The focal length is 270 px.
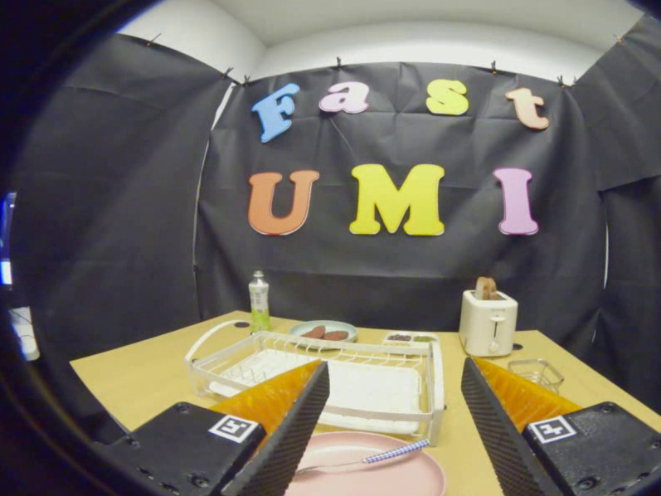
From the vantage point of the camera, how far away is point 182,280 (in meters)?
1.030

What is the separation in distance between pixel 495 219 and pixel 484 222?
4.5 cm

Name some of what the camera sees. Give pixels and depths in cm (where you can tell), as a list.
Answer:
- pink plate (368, 489)
- green bottle (260, 303): 76.5 cm
- small wire basket (535, 373)
- small dish (410, 338): 69.8 cm
- wooden table (135, 373)
- white toaster (488, 323): 51.3 cm

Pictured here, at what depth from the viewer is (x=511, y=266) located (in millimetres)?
790

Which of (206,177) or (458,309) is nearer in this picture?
(458,309)

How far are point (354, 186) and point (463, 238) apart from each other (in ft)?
1.504

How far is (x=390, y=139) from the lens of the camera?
96.1 centimetres

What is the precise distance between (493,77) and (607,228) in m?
0.967

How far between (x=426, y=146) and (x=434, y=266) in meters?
0.535

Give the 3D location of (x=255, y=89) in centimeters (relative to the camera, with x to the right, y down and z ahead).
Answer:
(-48.4, -97.9, 117.0)

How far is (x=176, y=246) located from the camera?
100.7 centimetres

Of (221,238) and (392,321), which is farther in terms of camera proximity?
(221,238)

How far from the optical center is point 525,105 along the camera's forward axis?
0.781 metres

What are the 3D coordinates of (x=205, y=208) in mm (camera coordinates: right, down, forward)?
(-587, -205, 1118)

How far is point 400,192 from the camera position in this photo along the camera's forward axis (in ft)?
3.073

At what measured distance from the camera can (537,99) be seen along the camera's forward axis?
0.758 meters

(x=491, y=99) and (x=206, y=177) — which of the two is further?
(x=206, y=177)

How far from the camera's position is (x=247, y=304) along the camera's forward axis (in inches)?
42.61
